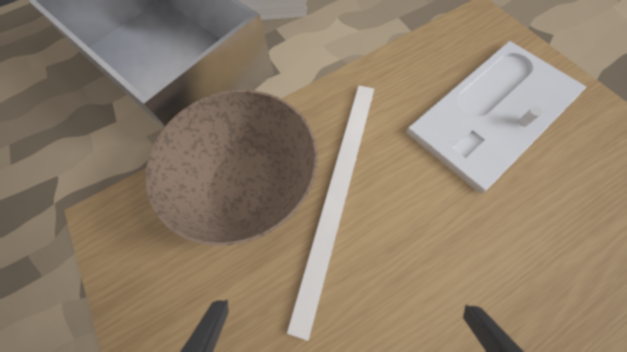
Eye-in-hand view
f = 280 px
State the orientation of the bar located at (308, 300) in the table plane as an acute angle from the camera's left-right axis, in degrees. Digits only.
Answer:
74
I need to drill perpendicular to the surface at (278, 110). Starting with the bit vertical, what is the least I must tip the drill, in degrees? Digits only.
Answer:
69
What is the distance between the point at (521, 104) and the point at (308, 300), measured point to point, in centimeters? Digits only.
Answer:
25
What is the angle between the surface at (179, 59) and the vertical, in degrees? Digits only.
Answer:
90
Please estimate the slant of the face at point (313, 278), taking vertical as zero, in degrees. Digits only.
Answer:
90
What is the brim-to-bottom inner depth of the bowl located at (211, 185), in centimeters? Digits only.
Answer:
5
